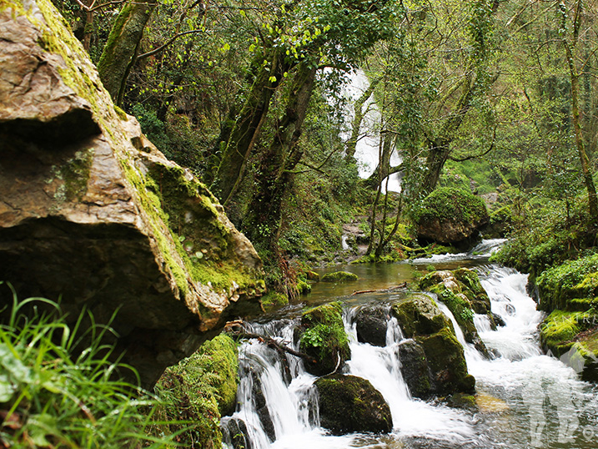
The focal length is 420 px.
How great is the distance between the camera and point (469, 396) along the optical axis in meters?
6.96

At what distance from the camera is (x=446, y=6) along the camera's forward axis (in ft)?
44.2

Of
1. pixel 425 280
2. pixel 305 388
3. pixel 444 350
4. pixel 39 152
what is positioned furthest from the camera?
pixel 425 280

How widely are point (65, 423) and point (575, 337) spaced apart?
380 inches

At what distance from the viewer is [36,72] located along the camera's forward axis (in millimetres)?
1905

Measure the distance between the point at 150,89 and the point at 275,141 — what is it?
322 centimetres

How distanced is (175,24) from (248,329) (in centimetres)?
603

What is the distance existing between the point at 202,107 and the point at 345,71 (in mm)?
7883

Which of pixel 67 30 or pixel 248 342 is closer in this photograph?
pixel 67 30

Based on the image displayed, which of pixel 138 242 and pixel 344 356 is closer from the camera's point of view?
pixel 138 242

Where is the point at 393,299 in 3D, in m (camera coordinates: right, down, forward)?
(2.01, 1.59, 8.82)

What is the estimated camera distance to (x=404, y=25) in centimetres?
1052

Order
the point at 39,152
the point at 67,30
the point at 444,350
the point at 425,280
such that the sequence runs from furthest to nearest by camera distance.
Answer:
the point at 425,280
the point at 444,350
the point at 67,30
the point at 39,152

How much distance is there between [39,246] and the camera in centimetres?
190

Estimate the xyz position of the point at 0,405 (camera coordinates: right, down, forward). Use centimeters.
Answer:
(-87, 52, 125)

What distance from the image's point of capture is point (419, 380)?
711 centimetres

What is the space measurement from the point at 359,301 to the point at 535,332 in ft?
14.9

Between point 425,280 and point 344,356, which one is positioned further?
point 425,280

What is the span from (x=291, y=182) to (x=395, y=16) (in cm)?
416

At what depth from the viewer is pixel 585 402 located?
21.5ft

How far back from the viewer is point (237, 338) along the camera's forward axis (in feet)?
21.1

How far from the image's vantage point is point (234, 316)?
10.4 feet

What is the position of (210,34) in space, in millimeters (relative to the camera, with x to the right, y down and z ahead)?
(-1548, -3341, 7427)
